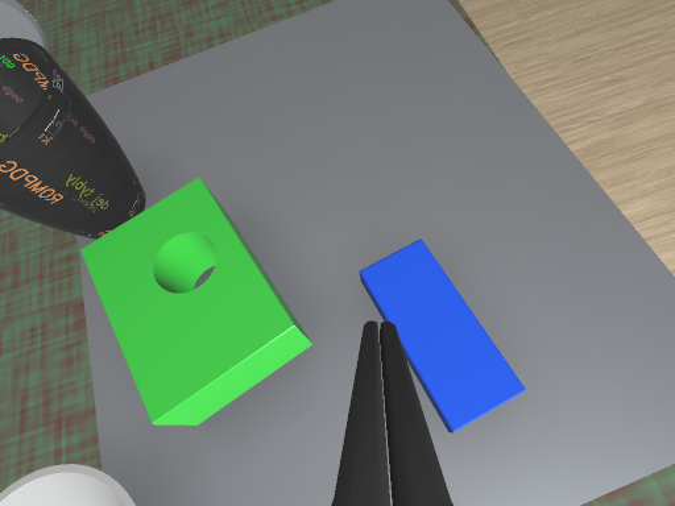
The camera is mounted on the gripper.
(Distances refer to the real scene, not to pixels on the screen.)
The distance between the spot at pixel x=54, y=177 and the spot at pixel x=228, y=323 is 0.124 m.
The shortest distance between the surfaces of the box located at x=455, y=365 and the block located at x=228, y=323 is 0.045 m.
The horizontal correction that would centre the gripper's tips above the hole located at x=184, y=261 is 0.120 m.
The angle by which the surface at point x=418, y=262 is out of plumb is 90°.
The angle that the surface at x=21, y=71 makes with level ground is 87°.
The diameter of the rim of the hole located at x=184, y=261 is 0.036 m.
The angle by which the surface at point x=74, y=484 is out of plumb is 35°.
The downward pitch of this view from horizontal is 65°.
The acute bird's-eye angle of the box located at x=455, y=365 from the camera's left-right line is 63°.
